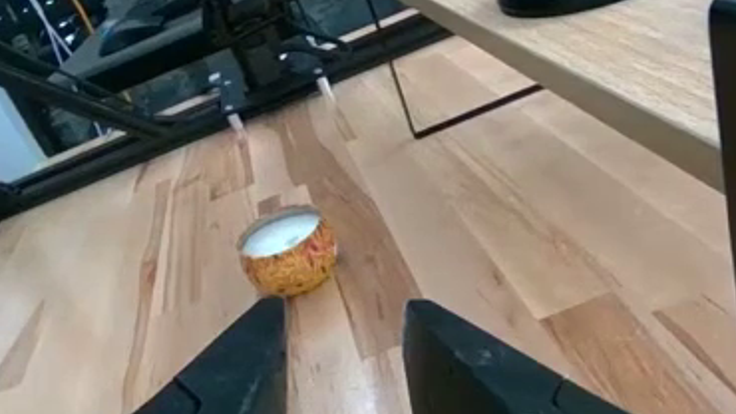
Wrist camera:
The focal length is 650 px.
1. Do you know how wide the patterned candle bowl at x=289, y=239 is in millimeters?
60 mm.
